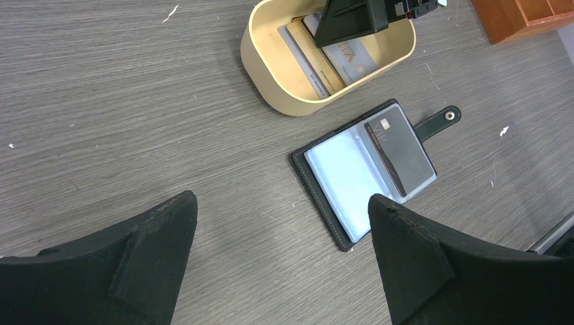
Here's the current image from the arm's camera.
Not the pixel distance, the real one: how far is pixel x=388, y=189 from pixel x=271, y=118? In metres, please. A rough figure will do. Best guess: 0.14 m.
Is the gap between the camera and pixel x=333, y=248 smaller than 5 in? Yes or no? No
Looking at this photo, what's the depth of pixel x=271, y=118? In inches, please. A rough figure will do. It's roughly 11 in from the lens.
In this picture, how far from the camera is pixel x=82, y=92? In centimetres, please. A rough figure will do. About 22 cm from the camera.
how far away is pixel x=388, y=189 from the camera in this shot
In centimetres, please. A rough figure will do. The depth is 30 cm.
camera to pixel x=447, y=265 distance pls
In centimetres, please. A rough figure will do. Roughly 8 cm.
